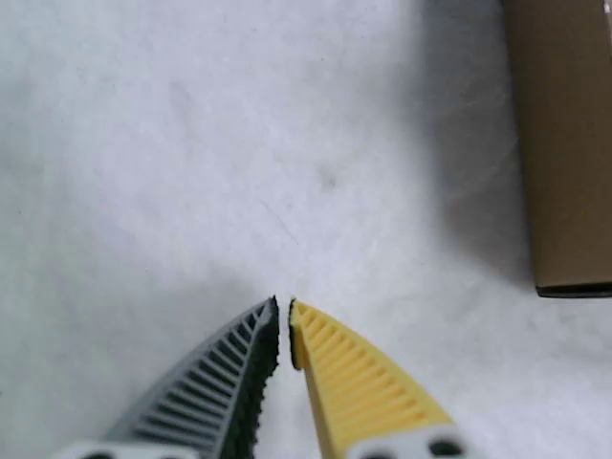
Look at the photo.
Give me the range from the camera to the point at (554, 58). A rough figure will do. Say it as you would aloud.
Fourteen centimetres.
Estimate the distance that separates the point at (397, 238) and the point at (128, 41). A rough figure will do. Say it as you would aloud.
Thirteen centimetres.
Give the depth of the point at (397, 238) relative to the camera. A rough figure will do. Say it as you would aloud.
Sixteen centimetres.
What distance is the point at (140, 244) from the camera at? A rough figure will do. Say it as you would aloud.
Fifteen centimetres.
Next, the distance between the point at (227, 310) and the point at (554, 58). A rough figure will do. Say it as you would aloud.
Thirteen centimetres.
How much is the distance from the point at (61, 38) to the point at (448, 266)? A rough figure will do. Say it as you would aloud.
Seventeen centimetres.
